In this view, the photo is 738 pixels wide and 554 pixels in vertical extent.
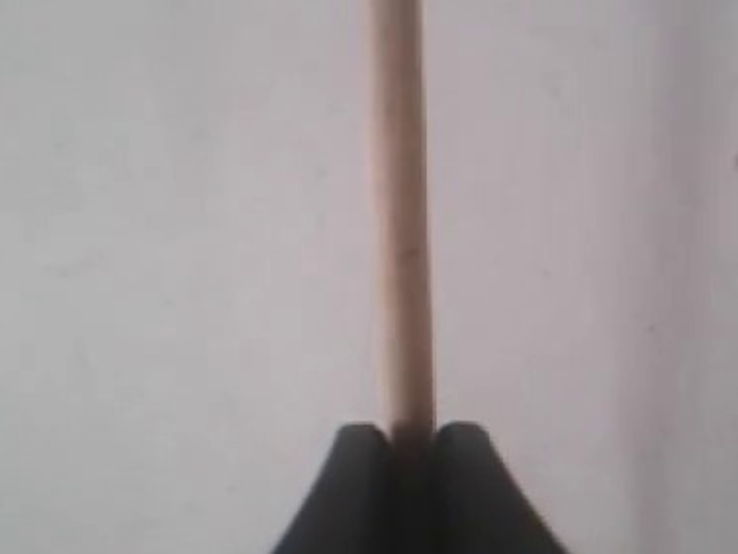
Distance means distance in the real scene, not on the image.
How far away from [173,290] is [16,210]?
0.179 feet

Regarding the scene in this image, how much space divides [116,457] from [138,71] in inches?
3.69

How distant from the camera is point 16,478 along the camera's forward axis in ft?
0.782

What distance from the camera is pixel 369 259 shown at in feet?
0.681

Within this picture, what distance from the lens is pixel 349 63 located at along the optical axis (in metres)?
0.216

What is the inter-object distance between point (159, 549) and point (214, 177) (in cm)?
8.6

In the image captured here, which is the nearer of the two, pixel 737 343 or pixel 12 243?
pixel 737 343

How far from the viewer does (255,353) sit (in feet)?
0.707

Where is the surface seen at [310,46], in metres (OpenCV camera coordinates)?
(-0.013, -0.053, 0.222)

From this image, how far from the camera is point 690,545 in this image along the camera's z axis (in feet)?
0.564

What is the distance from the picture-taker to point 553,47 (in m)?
0.196

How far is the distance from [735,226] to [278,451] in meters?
0.104

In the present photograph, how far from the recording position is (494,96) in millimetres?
199

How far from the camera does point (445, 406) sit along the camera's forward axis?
194mm

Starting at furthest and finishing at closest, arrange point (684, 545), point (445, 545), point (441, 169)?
1. point (441, 169)
2. point (684, 545)
3. point (445, 545)

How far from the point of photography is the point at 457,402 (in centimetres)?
19.3

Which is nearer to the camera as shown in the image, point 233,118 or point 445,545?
point 445,545

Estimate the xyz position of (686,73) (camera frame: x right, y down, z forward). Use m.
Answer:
(0.060, -0.039, 0.184)

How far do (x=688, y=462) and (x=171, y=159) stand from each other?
13.6 cm

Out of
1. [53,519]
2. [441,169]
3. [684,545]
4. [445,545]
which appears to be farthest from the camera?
[53,519]

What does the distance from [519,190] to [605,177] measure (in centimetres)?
1.7

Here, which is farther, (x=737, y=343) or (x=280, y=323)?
(x=280, y=323)

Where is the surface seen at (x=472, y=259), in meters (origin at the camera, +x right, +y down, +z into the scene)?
(0.021, -0.004, 0.196)
